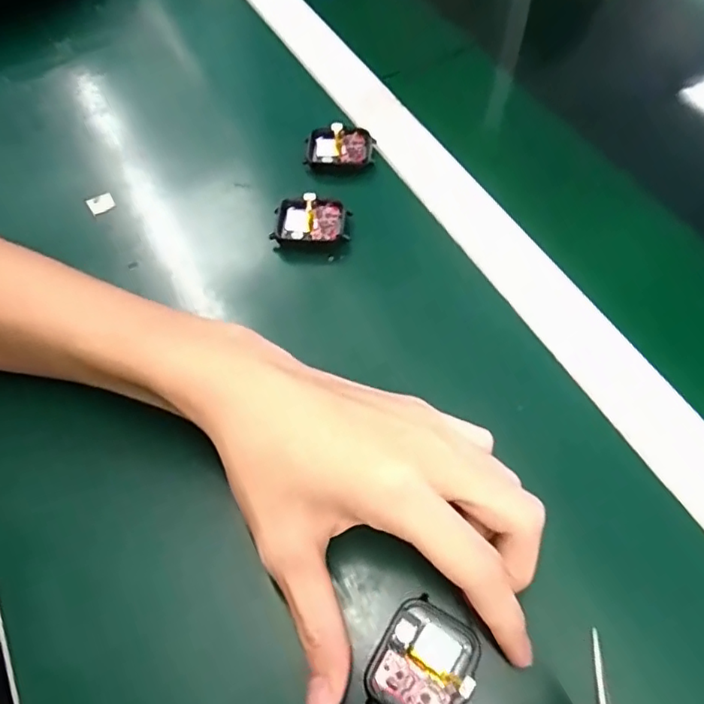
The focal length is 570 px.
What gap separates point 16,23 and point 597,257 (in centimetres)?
117.5

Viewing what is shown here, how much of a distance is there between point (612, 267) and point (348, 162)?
110.4cm

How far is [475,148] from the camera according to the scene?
3.305 ft

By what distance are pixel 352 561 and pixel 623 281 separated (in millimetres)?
1258

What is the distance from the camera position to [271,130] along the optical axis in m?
0.761

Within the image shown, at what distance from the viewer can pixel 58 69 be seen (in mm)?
477

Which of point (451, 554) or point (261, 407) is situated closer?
point (451, 554)

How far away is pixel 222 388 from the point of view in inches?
9.82

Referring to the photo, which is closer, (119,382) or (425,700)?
(425,700)

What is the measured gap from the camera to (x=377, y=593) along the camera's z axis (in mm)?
250

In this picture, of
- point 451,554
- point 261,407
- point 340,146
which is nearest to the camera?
point 451,554

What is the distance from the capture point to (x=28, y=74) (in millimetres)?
473

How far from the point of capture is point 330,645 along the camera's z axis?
0.220 metres

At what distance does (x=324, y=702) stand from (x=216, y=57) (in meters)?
0.613

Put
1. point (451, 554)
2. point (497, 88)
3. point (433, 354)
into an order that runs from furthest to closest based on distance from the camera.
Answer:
point (497, 88) → point (433, 354) → point (451, 554)

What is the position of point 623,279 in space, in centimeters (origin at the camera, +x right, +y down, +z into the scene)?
(64.3, -16.9, 133.5)

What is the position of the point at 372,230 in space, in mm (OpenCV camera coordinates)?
(25, -149, 701)

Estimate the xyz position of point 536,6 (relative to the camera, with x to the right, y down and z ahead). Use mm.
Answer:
(363, -680, 1137)

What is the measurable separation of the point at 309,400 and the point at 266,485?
0.040 meters

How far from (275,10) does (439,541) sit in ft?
2.250

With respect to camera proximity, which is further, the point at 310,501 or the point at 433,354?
the point at 433,354

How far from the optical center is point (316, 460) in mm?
228

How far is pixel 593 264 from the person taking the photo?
52.37 inches
